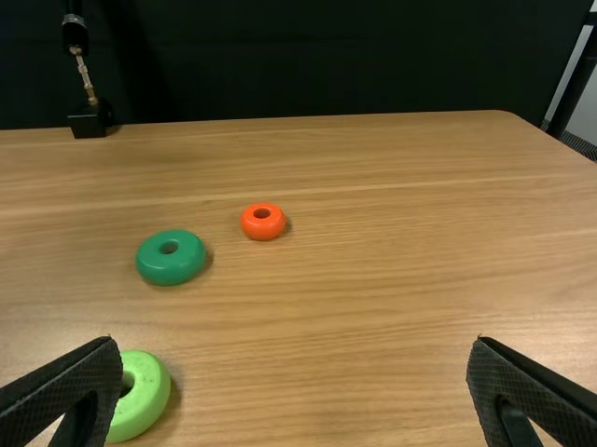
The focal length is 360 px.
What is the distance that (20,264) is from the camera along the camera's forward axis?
1.065 feet

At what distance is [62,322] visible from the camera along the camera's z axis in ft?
0.896

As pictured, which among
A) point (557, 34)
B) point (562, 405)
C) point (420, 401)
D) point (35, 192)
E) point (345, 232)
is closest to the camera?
point (562, 405)

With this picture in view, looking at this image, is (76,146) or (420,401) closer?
(420,401)

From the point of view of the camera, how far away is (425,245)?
1.139 feet

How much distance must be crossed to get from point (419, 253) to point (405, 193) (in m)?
0.106

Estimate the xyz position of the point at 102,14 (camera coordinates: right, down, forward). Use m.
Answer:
(-0.320, -0.355, 0.601)

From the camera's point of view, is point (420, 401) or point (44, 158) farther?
point (44, 158)

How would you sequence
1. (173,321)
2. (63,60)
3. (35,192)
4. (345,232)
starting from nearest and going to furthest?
(173,321)
(345,232)
(35,192)
(63,60)

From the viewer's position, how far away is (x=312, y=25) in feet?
2.092

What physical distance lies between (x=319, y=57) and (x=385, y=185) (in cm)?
36.1

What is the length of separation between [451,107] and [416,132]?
0.254 meters

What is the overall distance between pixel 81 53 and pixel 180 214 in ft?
1.076

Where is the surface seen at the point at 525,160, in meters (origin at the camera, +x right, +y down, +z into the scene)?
(0.317, -0.088, 0.488)

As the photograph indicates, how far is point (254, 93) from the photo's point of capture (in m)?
0.697

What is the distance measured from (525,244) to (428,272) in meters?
0.114

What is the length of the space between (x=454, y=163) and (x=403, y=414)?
0.358 m

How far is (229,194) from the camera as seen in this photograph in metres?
0.418

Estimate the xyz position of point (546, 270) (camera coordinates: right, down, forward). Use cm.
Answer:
(22.7, 4.1, 32.1)

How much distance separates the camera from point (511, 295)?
297 mm

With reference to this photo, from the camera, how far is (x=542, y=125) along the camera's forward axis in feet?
2.602

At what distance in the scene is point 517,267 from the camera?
1.060 feet

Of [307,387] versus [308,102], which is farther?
[308,102]
